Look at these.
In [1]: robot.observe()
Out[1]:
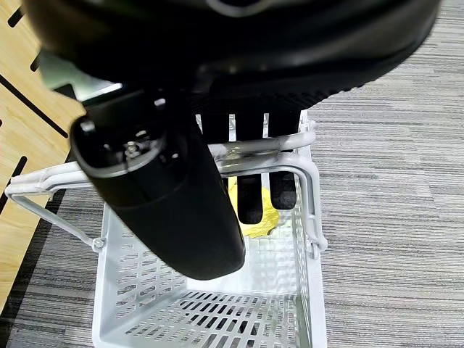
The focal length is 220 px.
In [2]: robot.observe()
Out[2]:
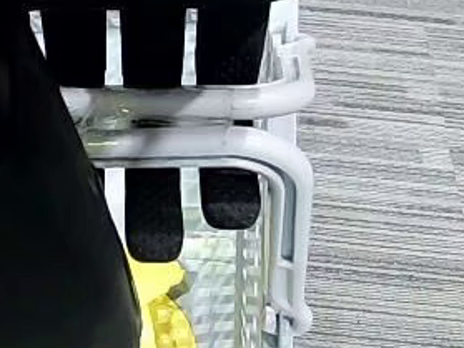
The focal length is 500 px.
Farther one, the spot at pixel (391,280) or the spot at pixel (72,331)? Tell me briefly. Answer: The spot at pixel (391,280) is further away.
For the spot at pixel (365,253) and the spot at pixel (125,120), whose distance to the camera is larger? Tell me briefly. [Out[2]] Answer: The spot at pixel (365,253) is the more distant one.
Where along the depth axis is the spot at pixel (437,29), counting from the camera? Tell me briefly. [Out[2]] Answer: Close to 0.955 m.
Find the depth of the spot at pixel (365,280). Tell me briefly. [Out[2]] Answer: Maybe 0.728 m.
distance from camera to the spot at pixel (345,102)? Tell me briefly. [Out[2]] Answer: I'd estimate 0.844 m.
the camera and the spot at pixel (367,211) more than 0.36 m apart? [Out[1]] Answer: Yes
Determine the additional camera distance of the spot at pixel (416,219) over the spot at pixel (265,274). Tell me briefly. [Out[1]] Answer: It's 0.145 m farther away.
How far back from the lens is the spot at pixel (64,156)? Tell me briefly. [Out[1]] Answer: 0.682 m, roughly.
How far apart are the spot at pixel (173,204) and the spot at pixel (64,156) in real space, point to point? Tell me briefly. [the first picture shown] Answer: approx 0.799 m
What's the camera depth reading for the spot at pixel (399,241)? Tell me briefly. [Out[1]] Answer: Maybe 0.610 m.
